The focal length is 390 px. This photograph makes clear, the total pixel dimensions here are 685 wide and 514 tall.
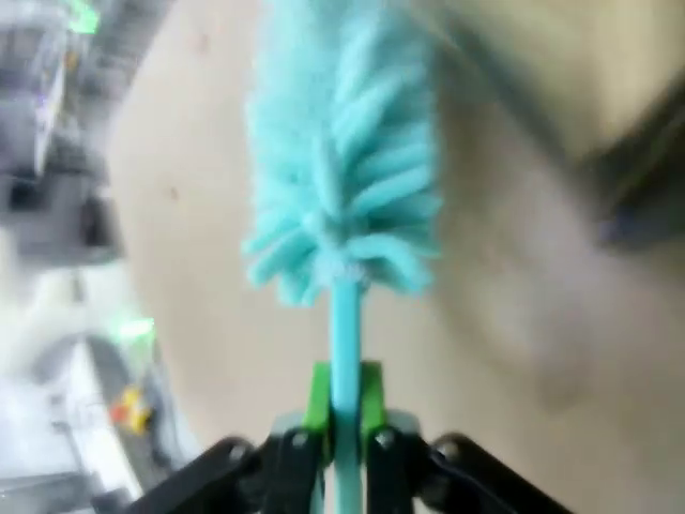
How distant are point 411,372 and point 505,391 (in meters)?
0.062

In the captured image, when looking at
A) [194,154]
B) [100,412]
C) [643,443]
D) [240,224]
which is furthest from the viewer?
[100,412]

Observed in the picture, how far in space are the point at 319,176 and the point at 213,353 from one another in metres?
0.314

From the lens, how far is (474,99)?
19.8 cm

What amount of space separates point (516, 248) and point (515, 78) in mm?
95

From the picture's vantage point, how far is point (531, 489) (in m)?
0.071

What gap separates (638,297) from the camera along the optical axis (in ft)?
0.498

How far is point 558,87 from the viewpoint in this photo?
6.62 inches

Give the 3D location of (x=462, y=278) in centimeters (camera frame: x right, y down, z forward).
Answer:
(6.8, 0.8, 21.2)

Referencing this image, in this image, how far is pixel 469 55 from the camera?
0.196 meters

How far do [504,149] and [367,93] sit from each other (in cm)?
11.8

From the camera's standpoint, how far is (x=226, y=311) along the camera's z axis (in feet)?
1.154

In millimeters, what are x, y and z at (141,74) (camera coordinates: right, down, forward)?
(-294, -278, 465)

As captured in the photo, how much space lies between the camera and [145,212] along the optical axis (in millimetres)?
453

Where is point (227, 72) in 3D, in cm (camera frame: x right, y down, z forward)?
(-11.3, -18.8, 33.6)

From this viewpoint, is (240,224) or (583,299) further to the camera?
(240,224)

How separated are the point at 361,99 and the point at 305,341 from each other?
215 mm

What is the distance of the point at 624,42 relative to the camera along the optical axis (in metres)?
0.140

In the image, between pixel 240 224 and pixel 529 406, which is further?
pixel 240 224

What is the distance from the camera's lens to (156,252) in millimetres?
436

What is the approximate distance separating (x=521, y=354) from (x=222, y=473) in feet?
0.552

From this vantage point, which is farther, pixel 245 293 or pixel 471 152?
pixel 245 293

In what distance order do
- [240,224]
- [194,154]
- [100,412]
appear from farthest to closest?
[100,412] > [194,154] > [240,224]
